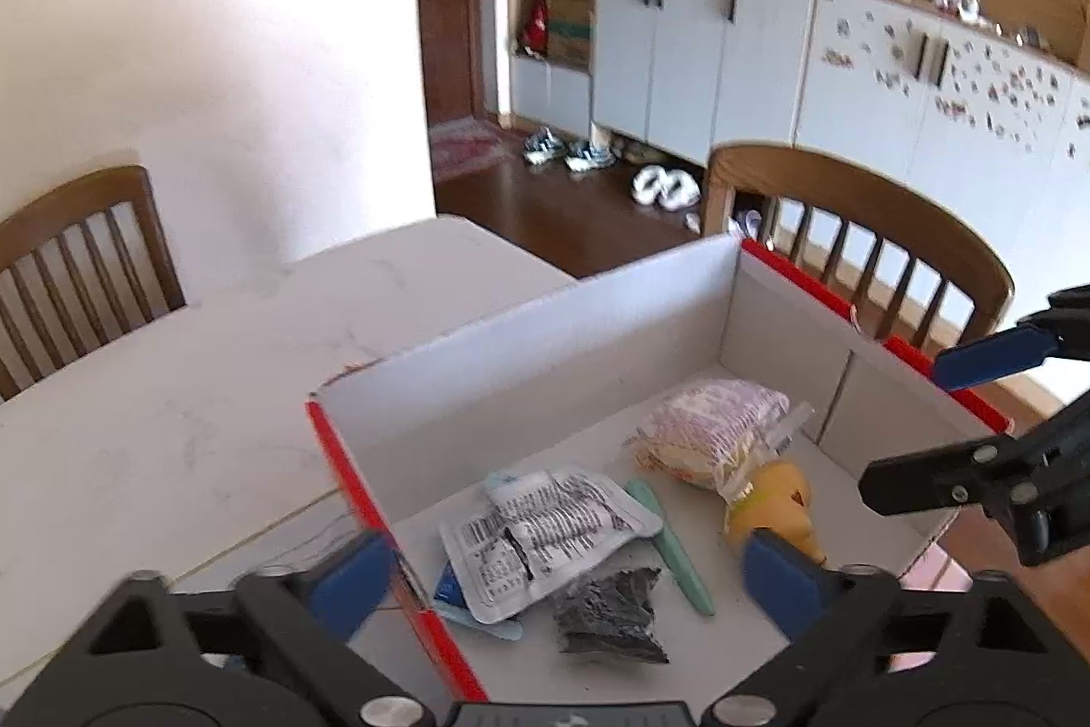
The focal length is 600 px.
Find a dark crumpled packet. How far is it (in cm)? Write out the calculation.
Pixel: (608, 612)
Edges: (555, 624), (655, 615)
Apparent span = sqrt((655 - 555)^2 + (624 - 615)^2) = 100 px
Physical span ≈ 4.7 cm
Distance from the camera = focal length * physical span / apparent span = 600 * 4.7 / 100 = 28.2 cm
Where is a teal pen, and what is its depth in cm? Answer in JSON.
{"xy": [672, 556], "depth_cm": 31.0}
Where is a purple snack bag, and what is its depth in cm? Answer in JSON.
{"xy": [712, 428], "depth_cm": 30.7}
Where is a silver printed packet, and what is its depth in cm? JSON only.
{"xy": [544, 532], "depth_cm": 29.5}
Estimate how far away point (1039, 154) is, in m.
1.144
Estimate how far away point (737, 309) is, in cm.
39.4
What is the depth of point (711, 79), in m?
1.895
